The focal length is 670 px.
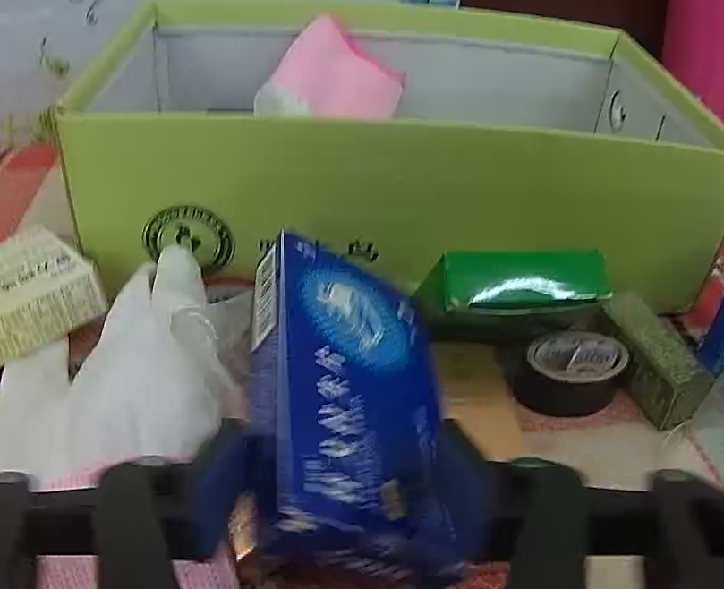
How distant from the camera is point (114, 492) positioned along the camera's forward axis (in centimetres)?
9.0

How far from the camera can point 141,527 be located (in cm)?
8.1

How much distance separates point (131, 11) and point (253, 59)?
97 mm

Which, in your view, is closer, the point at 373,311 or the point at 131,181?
the point at 373,311

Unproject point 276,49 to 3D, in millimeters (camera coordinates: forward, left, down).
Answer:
(355, 48, -138)

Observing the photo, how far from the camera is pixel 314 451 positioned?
134 millimetres

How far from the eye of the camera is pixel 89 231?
245 mm

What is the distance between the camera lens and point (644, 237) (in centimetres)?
25.7

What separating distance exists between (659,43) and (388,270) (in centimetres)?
34.0

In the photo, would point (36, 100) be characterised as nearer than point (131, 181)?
No

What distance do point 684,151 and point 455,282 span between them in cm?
10.8

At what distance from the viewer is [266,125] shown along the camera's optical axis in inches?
8.67

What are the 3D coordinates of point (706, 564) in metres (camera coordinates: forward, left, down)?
(0.070, -0.043, 0.034)

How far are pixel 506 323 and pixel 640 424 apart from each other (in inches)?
2.79

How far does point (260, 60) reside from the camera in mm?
358

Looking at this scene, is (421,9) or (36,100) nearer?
(421,9)

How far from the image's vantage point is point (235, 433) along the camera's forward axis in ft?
0.423

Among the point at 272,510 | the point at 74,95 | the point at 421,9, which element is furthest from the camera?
the point at 421,9

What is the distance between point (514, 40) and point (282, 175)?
0.653 feet

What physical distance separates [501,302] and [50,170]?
280 mm

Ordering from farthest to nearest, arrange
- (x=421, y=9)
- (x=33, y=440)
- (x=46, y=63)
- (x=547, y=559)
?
(x=46, y=63) → (x=421, y=9) → (x=33, y=440) → (x=547, y=559)

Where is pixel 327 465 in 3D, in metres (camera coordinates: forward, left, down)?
(0.133, 0.007, 0.035)

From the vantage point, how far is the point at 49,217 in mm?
315
